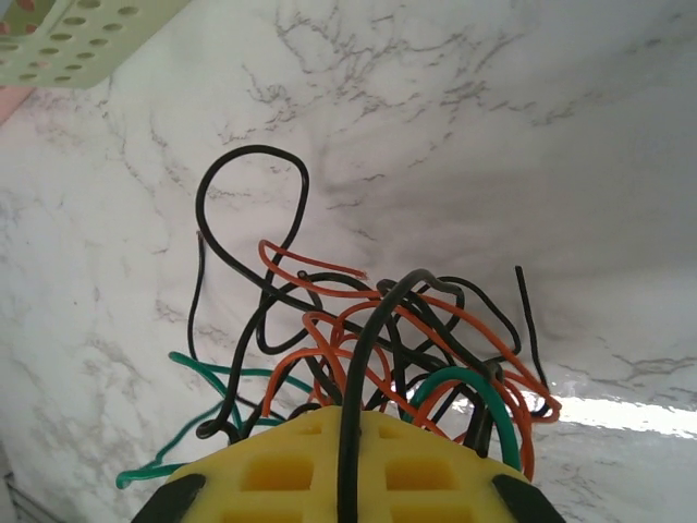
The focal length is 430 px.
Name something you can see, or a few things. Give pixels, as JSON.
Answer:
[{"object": "black cable", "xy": [351, 437]}]

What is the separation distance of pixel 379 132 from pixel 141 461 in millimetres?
327

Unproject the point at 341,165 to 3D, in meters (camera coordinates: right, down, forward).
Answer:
(-0.003, -0.037, 0.159)

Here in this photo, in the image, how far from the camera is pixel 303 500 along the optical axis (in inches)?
2.30

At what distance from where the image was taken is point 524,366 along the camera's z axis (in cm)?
12.3

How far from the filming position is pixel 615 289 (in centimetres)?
11.6

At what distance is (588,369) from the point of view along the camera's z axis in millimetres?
125

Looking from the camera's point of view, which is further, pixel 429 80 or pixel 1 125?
pixel 1 125

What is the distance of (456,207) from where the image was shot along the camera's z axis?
137 mm

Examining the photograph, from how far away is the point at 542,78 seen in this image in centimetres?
11.5

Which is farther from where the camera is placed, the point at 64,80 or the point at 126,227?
the point at 126,227

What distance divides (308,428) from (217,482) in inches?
0.82

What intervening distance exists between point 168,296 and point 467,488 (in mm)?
230

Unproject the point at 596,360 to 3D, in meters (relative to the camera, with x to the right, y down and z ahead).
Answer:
(0.072, 0.028, 0.124)

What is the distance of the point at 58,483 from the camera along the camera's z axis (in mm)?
498

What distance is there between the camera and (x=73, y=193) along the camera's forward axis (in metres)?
0.30

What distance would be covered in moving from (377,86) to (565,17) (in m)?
0.06

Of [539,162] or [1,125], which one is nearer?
[539,162]
